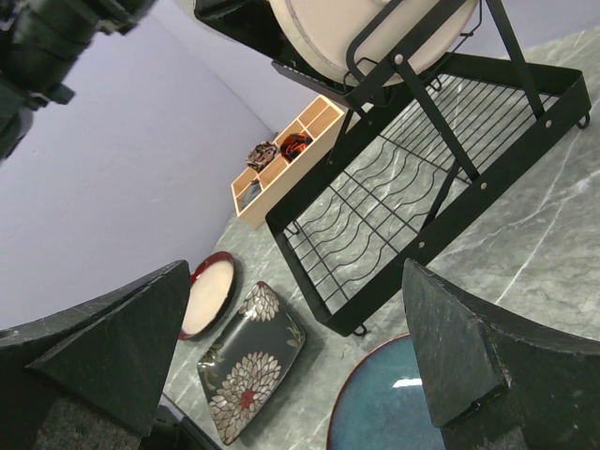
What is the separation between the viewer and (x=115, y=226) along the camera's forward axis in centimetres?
81.1

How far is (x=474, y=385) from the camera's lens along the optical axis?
0.08 meters

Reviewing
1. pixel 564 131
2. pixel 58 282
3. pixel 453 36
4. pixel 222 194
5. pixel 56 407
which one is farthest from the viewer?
pixel 222 194

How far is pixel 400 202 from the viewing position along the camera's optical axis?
557 millimetres

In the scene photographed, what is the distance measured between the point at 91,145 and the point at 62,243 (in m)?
0.21

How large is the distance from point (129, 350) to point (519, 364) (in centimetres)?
9.4

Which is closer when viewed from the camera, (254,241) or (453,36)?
(453,36)

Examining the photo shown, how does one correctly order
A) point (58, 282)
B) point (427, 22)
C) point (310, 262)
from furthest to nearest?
point (58, 282) → point (310, 262) → point (427, 22)

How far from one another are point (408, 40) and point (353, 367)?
343mm

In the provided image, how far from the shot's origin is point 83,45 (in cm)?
35.5

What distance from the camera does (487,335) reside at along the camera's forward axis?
77mm

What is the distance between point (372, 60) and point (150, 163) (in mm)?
692

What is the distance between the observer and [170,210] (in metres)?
0.89

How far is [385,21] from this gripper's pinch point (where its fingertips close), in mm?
256

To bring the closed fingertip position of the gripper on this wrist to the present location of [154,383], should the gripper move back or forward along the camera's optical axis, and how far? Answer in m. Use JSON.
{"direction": "back", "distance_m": 0.033}

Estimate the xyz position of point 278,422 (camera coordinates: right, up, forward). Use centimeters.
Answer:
(-3.8, -26.6, 49.1)

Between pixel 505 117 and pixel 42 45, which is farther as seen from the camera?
pixel 505 117

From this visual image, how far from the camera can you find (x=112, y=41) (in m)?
0.81

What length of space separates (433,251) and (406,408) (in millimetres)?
175

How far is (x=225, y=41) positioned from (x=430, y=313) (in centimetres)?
89.5

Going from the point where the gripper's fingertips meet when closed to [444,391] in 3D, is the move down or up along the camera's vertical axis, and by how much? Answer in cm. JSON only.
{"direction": "down", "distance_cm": 2.8}

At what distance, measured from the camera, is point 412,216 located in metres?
0.52

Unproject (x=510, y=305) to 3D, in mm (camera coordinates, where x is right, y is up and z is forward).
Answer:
(209, -84, 376)

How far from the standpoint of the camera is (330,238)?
61.1 cm

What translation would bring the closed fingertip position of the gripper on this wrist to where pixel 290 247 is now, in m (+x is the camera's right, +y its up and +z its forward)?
(-0.024, -0.023, 0.486)

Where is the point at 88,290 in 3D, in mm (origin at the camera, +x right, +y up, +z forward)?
(-464, -141, 776)

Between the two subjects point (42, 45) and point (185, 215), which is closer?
point (42, 45)
